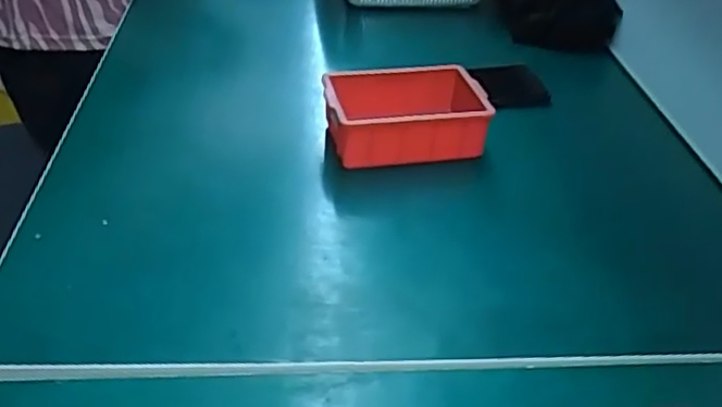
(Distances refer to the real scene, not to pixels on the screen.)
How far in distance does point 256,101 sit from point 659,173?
406mm

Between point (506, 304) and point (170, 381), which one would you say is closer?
point (170, 381)

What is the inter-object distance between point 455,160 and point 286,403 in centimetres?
32.0

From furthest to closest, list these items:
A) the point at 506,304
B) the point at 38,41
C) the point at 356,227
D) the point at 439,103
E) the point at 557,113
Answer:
the point at 38,41 > the point at 557,113 > the point at 439,103 > the point at 356,227 > the point at 506,304

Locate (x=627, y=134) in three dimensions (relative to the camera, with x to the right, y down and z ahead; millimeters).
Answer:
(276, -71, 710)

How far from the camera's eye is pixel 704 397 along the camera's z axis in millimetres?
447

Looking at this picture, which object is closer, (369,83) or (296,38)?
(369,83)

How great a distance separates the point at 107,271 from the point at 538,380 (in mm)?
332

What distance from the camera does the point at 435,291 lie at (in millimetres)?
517

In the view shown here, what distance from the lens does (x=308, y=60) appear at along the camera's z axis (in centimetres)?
80.4

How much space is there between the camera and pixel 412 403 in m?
0.432

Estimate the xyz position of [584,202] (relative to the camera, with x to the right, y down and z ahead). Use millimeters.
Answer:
(194, 0, 597)

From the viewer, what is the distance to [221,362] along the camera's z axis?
45.0 cm

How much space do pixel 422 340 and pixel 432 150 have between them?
8.87 inches

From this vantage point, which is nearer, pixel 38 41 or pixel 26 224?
pixel 26 224

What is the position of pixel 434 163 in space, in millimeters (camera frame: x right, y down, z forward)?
(70, -38, 656)

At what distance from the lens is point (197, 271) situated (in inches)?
21.25

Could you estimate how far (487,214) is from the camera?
1.911 feet

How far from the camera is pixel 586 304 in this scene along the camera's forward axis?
50.1 cm

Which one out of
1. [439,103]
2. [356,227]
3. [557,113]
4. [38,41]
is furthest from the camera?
[38,41]

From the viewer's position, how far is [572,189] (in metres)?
0.612

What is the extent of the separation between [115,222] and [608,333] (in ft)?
1.277

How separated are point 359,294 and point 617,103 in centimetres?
42.2
